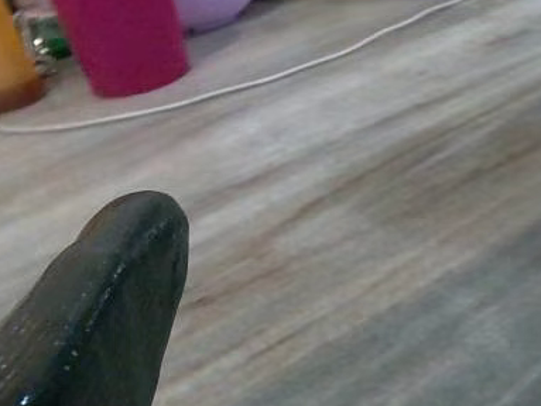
In the depth comparison of the surface at (223, 169) and the surface at (174, 74), the closer one is the surface at (223, 169).
A straight line from the surface at (379, 384) to the surface at (68, 134) would be 31 cm long.
The camera is separated from the surface at (447, 277) by 21 cm.
Ranking the surface at (68, 134) and the surface at (379, 384) by depth, the farther comes out as the surface at (68, 134).
The distance from the camera to the surface at (88, 82) is 50 cm.
Measured from the camera, the surface at (442, 300) is 20 cm away.
